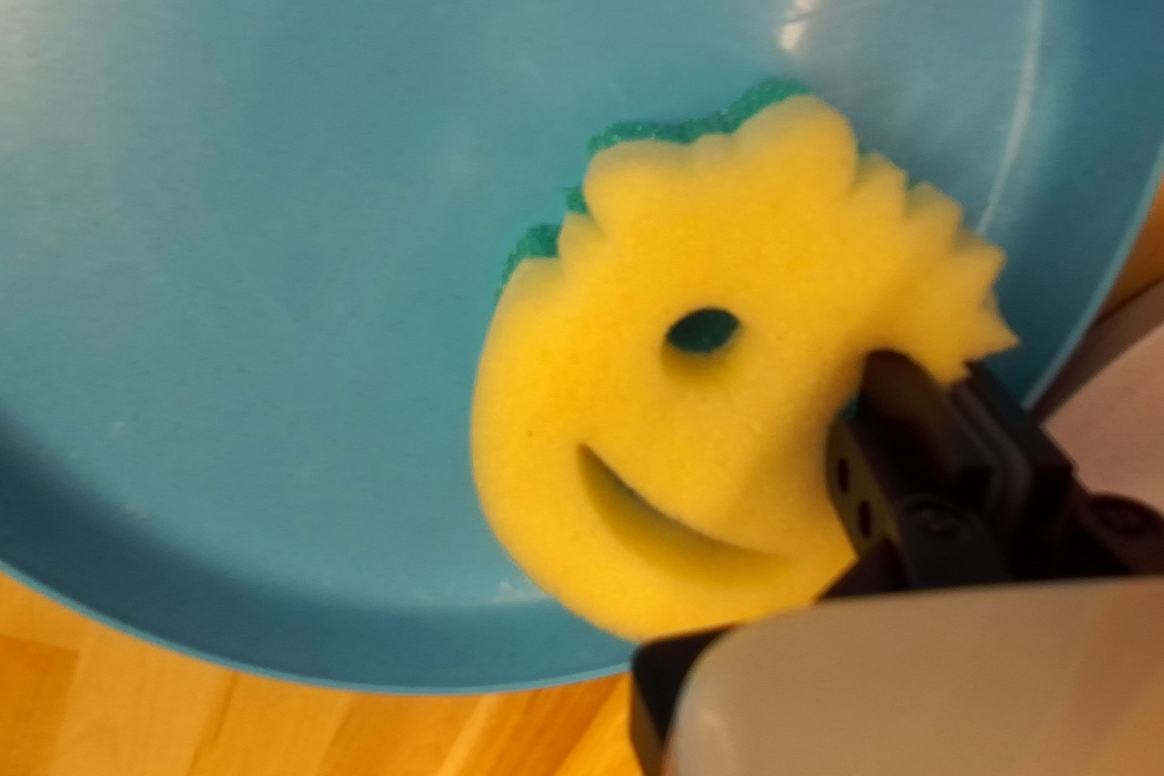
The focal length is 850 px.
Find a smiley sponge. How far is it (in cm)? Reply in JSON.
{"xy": [751, 256], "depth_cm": 13.8}
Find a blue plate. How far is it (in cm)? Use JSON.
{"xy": [180, 202], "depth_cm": 16.1}
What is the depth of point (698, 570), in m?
0.167
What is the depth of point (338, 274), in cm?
17.2
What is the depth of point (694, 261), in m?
0.139
